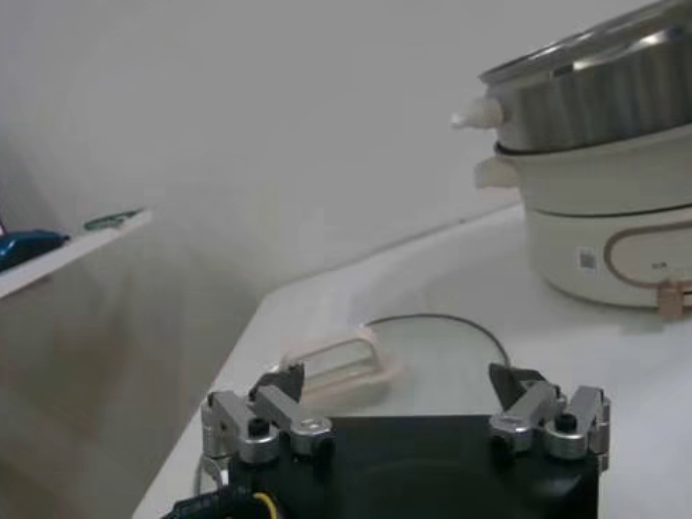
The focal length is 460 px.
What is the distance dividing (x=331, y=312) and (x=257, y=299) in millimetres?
262

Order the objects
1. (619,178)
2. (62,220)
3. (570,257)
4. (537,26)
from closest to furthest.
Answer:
(619,178) < (570,257) < (537,26) < (62,220)

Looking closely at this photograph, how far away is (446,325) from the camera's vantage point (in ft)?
1.556

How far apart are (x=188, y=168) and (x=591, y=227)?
0.635 metres

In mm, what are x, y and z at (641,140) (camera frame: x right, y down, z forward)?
(201, -81, 301)

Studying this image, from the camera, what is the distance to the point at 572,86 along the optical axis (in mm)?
325

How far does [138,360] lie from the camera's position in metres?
0.920

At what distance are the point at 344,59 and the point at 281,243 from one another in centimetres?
31.3

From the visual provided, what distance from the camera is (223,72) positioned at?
2.385 feet

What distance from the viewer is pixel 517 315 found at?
0.438 m

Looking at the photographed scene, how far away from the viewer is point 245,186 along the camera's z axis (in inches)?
30.87

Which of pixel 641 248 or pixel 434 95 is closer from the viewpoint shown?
pixel 641 248

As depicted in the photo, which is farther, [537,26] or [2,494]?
[2,494]

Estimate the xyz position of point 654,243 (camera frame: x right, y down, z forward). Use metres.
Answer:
(0.229, -0.012, 0.328)

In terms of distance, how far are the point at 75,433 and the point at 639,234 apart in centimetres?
109.9

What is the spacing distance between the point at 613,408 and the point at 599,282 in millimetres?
120

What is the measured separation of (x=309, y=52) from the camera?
2.313 feet

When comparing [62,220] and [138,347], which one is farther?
[138,347]

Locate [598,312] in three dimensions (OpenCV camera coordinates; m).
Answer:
(0.221, 0.046, 0.391)

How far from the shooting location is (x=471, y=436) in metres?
0.159

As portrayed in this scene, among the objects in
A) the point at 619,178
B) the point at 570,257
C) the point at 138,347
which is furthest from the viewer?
the point at 138,347

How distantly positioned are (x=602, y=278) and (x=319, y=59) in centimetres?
52.7

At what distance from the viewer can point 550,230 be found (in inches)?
15.93
